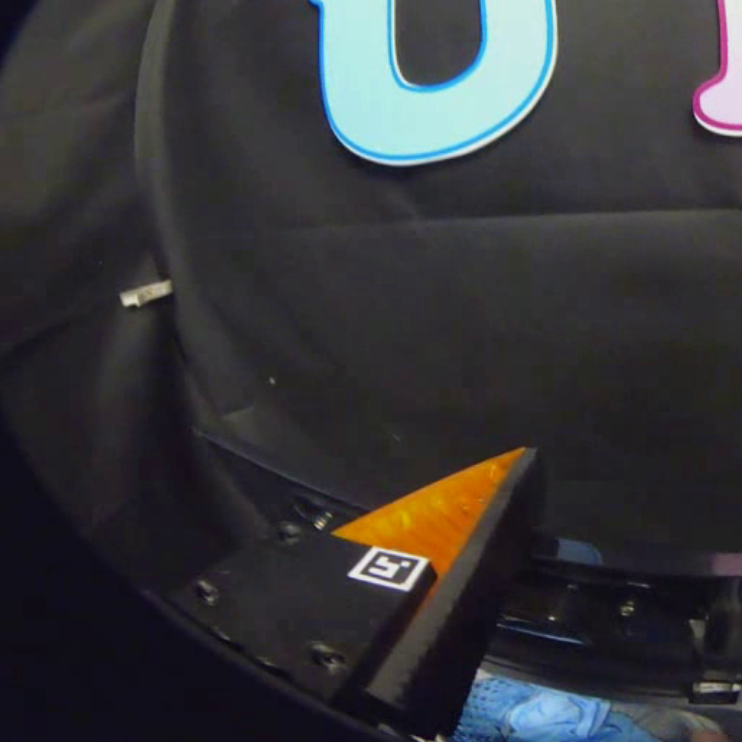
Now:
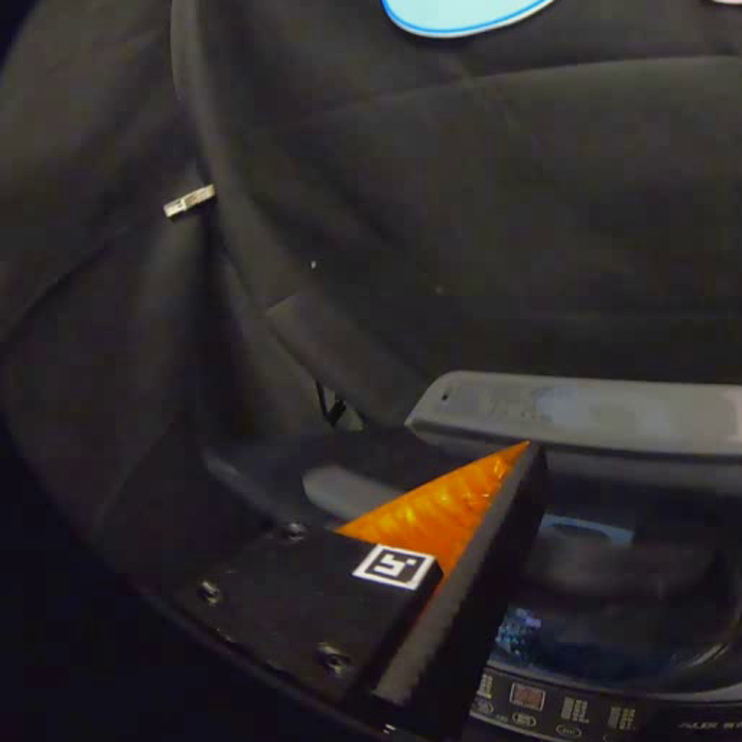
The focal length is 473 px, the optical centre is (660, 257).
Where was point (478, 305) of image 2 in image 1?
[437, 463]
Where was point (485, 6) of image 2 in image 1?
[436, 128]
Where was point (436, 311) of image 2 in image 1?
[393, 460]
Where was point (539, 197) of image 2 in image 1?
[498, 364]
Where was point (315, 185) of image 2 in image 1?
[266, 308]
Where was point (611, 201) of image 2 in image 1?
[583, 376]
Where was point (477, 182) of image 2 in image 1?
[429, 339]
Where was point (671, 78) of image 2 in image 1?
[658, 234]
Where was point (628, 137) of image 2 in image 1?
[603, 305]
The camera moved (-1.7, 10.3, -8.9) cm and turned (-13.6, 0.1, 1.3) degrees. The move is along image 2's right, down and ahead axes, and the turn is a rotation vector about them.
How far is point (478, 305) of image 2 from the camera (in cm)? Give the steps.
Same point in image 1: (437, 463)
Lens distortion: too large to triangulate
Depth by eye ≈ 65.3 cm
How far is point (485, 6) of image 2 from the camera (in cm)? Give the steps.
Same point in image 1: (436, 128)
Lens distortion: too large to triangulate
Depth by eye ≈ 44.0 cm
